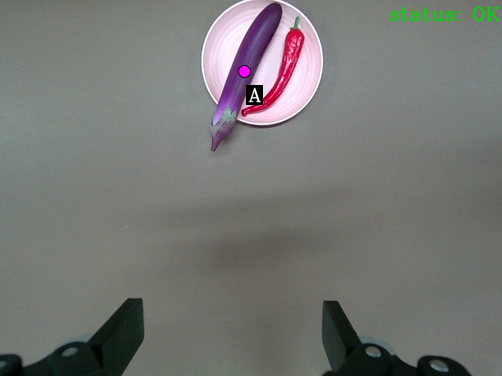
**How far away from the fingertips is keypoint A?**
~15.7 inches.

